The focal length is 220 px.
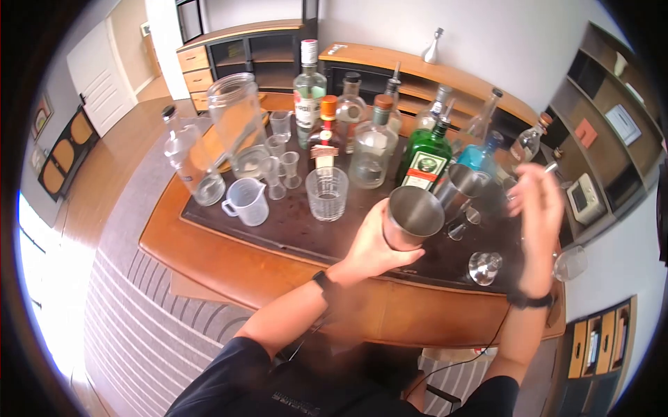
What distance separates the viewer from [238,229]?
0.454m

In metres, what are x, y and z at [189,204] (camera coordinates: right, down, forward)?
(-0.418, -0.019, 0.456)

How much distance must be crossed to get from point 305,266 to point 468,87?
1678 mm

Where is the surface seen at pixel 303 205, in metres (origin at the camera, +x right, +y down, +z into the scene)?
(-0.103, -0.014, 0.489)

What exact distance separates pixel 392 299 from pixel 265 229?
313 mm

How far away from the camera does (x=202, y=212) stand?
0.460 meters

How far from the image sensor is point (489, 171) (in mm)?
405

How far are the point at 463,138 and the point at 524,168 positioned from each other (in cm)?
35.9

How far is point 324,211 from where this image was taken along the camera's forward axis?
0.421 metres

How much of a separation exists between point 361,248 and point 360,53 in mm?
1466

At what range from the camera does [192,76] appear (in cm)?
124.9

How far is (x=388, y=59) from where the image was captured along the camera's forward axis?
4.086ft

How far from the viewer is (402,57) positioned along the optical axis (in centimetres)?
126.8

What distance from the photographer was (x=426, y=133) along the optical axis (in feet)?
1.303

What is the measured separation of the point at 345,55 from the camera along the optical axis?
1.169 metres

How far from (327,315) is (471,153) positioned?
45.0cm

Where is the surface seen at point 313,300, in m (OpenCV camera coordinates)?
(-0.054, 0.141, 0.317)
